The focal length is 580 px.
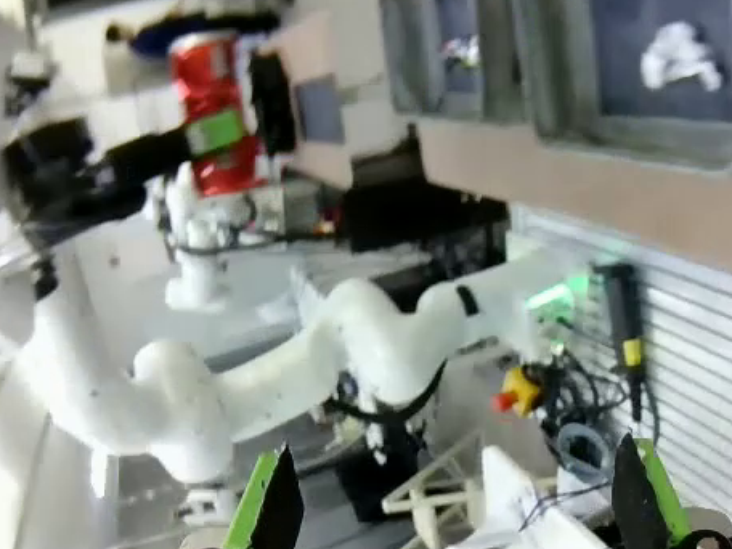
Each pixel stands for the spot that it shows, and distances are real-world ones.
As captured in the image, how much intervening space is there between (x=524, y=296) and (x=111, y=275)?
5705 mm

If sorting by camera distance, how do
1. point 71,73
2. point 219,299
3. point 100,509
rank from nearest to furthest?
point 219,299
point 100,509
point 71,73

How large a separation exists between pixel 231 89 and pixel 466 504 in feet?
7.89

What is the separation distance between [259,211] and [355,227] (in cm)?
47.0

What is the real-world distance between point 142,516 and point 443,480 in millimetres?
2673

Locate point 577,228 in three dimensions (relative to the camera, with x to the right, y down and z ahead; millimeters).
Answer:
(347, -78, 930)

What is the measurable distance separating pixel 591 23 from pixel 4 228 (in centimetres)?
58.9

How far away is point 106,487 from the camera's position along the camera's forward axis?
13.793 feet

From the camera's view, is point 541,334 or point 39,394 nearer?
point 541,334

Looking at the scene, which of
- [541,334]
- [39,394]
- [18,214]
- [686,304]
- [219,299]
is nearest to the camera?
[18,214]

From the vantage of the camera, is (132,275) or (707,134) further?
(132,275)

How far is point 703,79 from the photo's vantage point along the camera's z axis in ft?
1.41

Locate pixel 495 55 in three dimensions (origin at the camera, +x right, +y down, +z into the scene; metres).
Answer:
(0.152, -0.266, 0.666)

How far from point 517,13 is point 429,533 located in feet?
7.87

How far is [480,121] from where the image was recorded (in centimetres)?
70.0

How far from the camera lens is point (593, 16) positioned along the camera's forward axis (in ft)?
1.84

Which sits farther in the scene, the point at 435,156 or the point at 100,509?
the point at 100,509

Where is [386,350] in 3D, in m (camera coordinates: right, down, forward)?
(0.029, 0.111, 0.856)

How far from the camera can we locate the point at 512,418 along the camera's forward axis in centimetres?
281.1

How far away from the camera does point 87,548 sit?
10.707ft

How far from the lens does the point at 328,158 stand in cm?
216.3

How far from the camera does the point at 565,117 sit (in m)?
0.61

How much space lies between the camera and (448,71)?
35.11 inches
